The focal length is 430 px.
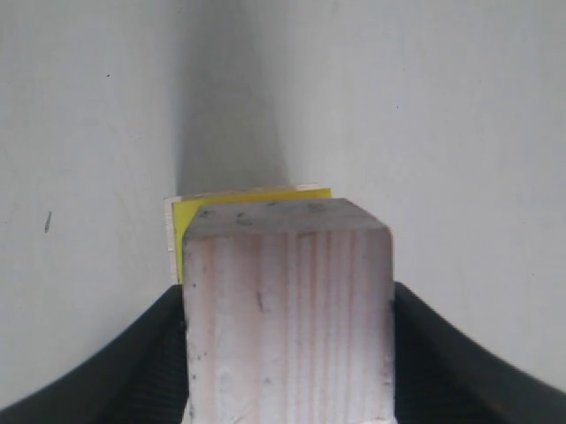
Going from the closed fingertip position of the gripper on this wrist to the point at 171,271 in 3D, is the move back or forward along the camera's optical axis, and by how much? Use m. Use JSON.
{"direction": "forward", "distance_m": 0.171}

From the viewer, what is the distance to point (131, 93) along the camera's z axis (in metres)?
0.300

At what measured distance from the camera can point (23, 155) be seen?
286mm

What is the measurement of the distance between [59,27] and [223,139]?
0.431 feet

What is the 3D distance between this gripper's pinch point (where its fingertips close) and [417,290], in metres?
0.223

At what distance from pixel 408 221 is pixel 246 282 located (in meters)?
0.256

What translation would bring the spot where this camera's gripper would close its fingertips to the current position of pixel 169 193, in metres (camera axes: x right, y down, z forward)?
(-0.078, -0.035, 0.177)

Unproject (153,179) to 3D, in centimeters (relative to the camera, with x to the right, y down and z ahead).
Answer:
(-8.7, -1.1, 29.7)

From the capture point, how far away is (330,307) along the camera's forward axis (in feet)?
0.287

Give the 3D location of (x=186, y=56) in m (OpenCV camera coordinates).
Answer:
(-0.067, -0.098, 0.308)

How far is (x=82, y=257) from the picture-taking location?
0.286 meters

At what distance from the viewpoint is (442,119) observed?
333mm

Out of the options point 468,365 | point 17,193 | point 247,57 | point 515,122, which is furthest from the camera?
point 515,122

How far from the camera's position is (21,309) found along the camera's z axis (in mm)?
277

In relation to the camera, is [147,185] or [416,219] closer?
[147,185]

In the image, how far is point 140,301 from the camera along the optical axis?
0.288 meters

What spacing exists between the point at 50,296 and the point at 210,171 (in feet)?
0.423

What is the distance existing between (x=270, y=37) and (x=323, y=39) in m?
0.040

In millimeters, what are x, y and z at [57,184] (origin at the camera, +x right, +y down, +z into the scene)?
(-146, -7, 287)

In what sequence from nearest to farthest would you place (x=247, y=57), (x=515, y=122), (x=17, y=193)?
(x=17, y=193) < (x=247, y=57) < (x=515, y=122)

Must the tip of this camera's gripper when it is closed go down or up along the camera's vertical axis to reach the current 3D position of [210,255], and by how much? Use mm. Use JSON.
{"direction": "up", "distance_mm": 22}

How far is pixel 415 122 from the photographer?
0.330 m

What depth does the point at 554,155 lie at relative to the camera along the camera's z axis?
34.5cm

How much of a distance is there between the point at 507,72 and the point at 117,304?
13.20 inches

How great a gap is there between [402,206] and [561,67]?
17.8 centimetres

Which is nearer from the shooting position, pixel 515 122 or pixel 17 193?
pixel 17 193

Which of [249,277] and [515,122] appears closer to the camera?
[249,277]
